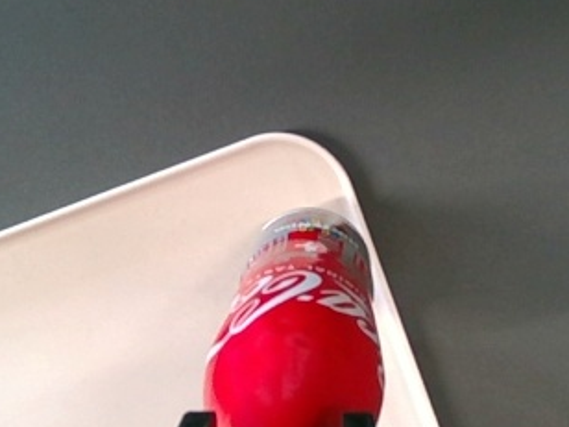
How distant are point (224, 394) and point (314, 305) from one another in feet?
0.11

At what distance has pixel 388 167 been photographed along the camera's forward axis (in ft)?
1.03

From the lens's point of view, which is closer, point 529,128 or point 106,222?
point 529,128

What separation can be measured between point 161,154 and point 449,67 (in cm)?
13.4

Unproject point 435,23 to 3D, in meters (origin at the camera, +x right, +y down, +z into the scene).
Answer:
(0.064, -0.081, 0.301)

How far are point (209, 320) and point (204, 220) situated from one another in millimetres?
47

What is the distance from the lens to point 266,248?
0.828 ft

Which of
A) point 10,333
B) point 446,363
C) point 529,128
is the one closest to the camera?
point 529,128

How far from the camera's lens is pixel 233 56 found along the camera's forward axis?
0.32 m

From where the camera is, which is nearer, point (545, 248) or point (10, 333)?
point (545, 248)

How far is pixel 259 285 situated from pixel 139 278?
0.14m

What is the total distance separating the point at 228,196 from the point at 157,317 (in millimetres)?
67

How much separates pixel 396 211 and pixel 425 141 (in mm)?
34

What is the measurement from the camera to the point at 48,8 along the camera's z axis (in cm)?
32.6

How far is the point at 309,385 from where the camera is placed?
0.518 ft

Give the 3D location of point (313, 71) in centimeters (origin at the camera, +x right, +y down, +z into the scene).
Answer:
(1.3, -6.2, 31.2)

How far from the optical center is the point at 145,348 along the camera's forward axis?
0.34m

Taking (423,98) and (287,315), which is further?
(423,98)

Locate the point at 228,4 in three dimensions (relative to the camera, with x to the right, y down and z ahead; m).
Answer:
(-0.025, -0.092, 0.313)

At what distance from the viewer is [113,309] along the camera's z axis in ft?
1.12

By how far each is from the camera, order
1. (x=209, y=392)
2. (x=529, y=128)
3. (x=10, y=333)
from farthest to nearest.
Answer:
(x=10, y=333), (x=529, y=128), (x=209, y=392)

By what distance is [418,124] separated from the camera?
0.31m

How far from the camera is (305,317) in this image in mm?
181
